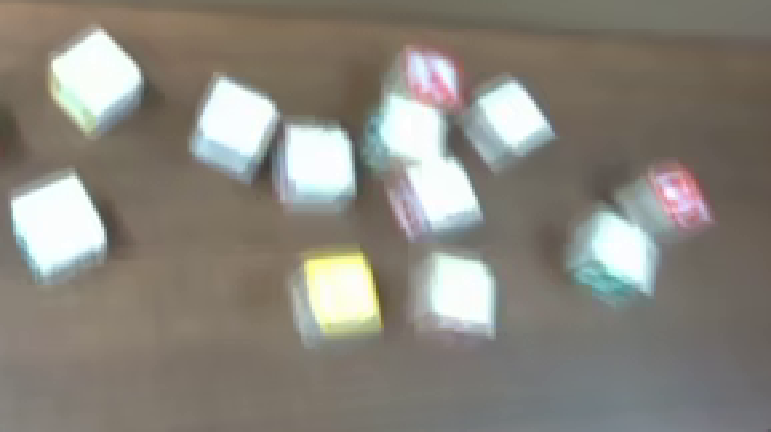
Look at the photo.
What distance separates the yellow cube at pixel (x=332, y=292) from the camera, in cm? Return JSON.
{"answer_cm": 38.9}
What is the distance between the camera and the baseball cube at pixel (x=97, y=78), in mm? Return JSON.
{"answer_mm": 394}
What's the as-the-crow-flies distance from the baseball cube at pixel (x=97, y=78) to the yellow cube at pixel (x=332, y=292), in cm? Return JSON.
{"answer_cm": 14.4}
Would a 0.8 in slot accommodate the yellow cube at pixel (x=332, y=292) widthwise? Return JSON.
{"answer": false}
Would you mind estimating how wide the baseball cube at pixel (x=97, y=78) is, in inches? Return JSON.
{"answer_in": 1.4}
